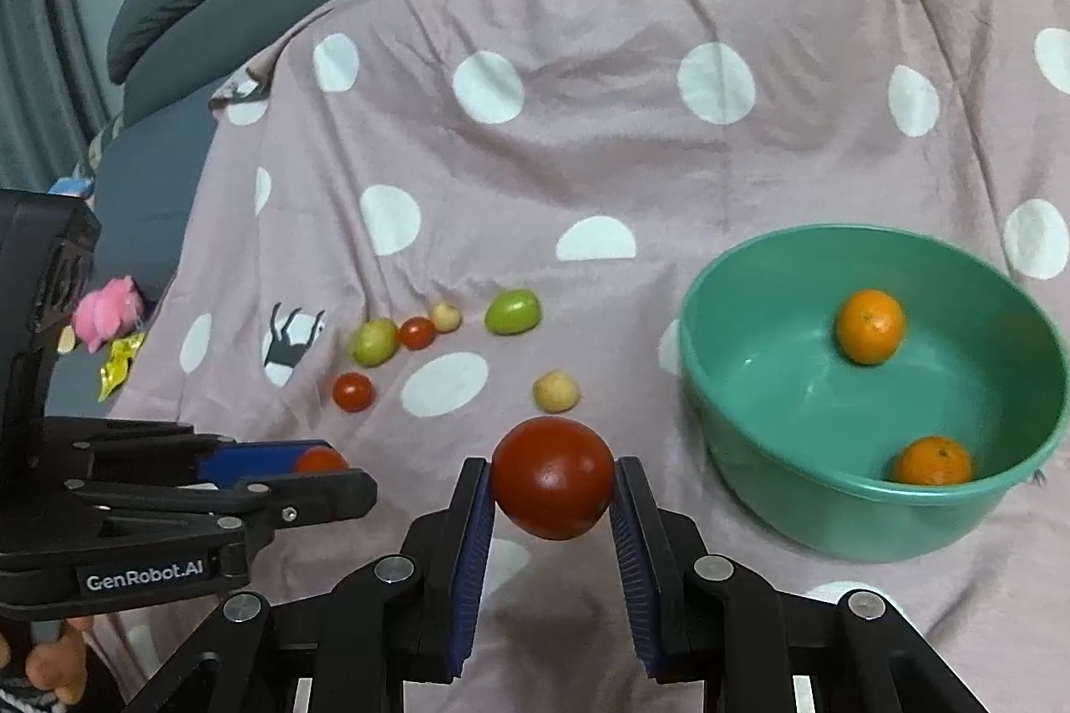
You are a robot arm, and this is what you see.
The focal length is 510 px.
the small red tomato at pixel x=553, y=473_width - 2.8 cm
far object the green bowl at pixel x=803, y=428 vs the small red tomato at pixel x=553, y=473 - the green bowl
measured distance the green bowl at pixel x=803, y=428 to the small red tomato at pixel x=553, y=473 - 21.0 cm
